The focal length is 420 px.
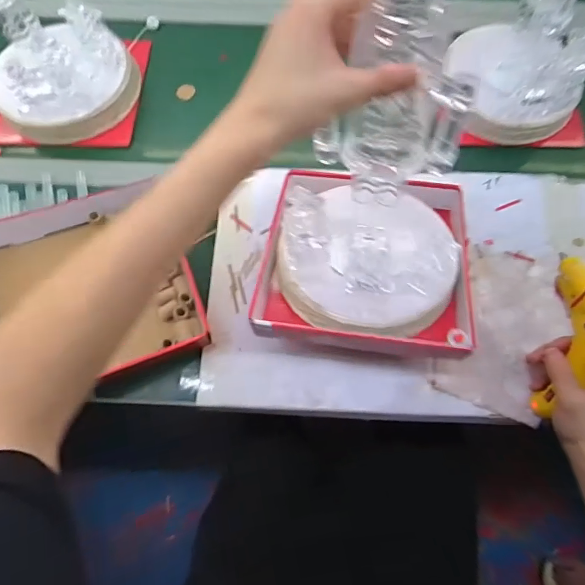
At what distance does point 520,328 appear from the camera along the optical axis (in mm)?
506

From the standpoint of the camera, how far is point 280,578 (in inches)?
28.31

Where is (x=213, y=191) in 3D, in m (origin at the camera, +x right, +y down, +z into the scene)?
(-0.052, -0.067, 0.280)

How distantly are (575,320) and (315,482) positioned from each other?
1.701ft

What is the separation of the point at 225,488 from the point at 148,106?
2.378 feet

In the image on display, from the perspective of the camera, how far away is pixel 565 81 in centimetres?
53.2

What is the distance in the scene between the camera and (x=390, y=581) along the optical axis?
667mm

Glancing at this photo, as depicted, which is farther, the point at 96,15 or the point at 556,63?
the point at 96,15

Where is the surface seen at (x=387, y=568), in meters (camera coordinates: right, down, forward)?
(0.157, 0.450, 0.674)

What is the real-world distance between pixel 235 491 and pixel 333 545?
0.196m

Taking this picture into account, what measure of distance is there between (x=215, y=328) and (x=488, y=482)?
1.037m

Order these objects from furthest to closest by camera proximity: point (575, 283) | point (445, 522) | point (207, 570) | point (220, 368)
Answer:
point (207, 570), point (445, 522), point (220, 368), point (575, 283)

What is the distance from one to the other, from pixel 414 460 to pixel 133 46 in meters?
0.836

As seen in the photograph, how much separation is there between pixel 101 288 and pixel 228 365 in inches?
10.78

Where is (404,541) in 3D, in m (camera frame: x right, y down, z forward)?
(0.184, 0.404, 0.669)

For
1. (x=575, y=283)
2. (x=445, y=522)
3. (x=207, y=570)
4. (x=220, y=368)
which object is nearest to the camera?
(x=575, y=283)

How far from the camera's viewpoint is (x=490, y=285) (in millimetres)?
528

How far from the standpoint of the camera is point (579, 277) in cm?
43.2

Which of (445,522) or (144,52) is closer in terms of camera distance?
(445,522)

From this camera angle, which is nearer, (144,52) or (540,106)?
(540,106)

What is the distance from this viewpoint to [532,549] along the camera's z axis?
42.69 inches

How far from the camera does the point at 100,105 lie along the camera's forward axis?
63.7cm

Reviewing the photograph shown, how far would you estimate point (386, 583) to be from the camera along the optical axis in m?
0.669
